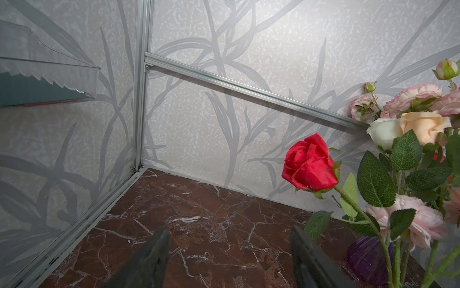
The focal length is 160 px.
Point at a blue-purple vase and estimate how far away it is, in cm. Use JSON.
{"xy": [366, 261], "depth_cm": 48.4}
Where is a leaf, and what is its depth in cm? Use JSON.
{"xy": [376, 185], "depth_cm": 21.1}
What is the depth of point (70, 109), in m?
0.36
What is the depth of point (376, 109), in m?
0.53
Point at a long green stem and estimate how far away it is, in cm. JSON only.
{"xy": [390, 274], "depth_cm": 23.9}
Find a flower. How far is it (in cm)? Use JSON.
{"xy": [309, 172], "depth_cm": 16.9}
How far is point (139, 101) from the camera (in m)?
0.58
